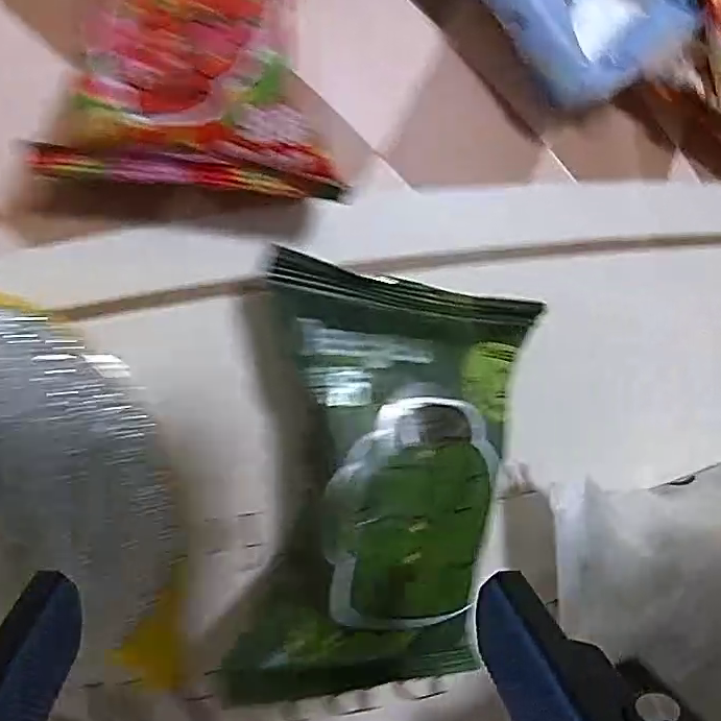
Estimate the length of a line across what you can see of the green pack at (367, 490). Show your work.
Physical span ≈ 11.6 cm
Edges: (330, 693), (406, 280)
Span in pixels = √((406 − 330)² + (693 − 280)²) = 420 px
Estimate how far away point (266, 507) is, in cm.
19.7
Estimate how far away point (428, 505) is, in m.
0.160
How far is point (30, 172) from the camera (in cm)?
17.7
